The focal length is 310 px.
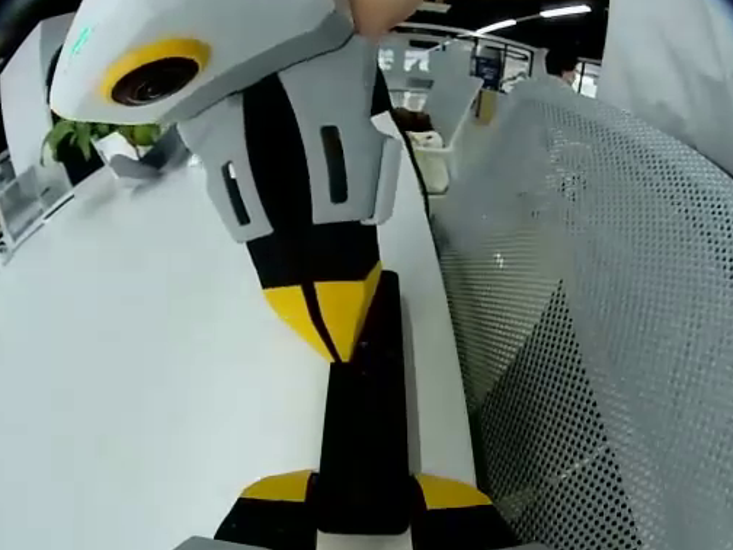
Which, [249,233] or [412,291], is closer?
[249,233]

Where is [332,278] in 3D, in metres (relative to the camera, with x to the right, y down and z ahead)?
(-0.012, 0.001, 0.111)

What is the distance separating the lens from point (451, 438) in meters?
0.121

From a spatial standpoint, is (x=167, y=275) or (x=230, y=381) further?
(x=167, y=275)

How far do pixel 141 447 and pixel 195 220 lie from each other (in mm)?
248

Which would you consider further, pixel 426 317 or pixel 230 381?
pixel 426 317

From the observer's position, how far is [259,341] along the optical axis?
0.551ft

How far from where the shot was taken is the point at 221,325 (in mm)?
177

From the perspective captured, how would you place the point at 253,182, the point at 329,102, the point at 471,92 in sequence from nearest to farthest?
the point at 329,102
the point at 253,182
the point at 471,92

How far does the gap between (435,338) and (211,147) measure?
14.6 centimetres

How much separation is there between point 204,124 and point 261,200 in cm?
3.9

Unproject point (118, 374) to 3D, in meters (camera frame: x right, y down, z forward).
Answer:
(-0.163, 0.057, 0.145)

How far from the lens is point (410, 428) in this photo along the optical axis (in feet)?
0.413

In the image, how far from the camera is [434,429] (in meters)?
0.125

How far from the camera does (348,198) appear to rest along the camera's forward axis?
0.096 metres

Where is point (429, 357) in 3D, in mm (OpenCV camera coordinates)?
(34, 43, 158)

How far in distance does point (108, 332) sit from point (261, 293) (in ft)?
0.438

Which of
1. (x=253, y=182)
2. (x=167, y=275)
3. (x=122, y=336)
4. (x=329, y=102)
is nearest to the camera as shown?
(x=329, y=102)

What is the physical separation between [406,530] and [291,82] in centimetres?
15.6

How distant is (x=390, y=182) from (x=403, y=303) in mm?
108

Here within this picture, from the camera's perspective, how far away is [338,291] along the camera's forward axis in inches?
4.44

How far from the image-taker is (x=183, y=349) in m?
0.162

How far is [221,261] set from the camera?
9.12 inches
